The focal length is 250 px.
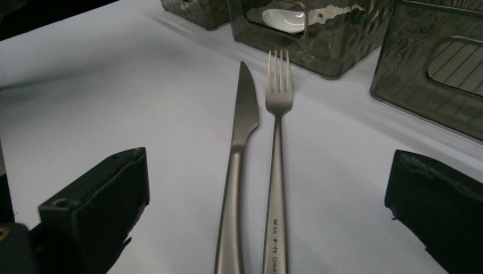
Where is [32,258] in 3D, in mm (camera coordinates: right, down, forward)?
(-39, 23, 46)

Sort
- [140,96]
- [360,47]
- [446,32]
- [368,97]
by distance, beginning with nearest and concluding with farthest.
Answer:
[446,32]
[368,97]
[360,47]
[140,96]

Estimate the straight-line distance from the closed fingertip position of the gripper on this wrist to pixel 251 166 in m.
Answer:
0.066

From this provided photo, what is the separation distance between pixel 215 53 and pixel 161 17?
0.171m

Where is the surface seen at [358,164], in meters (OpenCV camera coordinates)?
(0.078, 0.019, 0.164)

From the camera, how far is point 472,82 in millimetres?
199

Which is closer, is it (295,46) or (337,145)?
(337,145)

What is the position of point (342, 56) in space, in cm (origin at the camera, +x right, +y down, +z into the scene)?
(8.8, -7.0, 21.6)

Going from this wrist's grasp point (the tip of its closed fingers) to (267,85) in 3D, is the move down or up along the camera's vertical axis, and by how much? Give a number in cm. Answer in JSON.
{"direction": "up", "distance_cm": 5.5}

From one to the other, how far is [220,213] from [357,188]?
0.087 meters

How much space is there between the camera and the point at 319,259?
0.130 m

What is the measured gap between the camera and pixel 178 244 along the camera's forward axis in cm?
14.7

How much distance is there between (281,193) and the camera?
0.158 meters

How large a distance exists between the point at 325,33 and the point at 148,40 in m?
0.250

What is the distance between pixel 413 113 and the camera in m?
0.186

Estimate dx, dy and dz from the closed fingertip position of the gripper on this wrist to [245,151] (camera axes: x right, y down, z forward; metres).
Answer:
(-0.006, 0.004, 0.075)

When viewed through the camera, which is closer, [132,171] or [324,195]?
[132,171]

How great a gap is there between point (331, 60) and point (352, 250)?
0.156 meters

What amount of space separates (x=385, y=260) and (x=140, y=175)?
0.126 metres

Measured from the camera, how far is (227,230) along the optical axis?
0.146m

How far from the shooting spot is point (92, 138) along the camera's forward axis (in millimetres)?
224

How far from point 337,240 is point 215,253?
0.069 m

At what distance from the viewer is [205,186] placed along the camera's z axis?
171mm

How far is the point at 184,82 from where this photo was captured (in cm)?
26.2

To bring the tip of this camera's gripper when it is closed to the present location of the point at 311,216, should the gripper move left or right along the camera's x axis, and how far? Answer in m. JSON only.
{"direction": "right", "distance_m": 0.033}

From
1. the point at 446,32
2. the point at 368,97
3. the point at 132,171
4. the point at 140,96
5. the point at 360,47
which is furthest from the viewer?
the point at 140,96

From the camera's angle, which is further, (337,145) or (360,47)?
(360,47)
